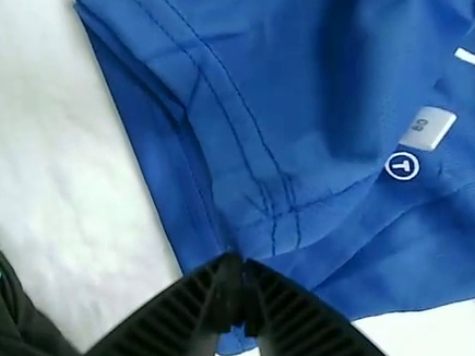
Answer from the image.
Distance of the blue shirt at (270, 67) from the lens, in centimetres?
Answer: 18.4 centimetres
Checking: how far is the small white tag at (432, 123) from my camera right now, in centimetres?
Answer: 19.0 centimetres
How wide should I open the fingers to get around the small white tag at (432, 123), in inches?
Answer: 0.5 inches
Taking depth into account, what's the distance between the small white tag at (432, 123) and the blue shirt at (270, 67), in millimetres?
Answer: 66 millimetres
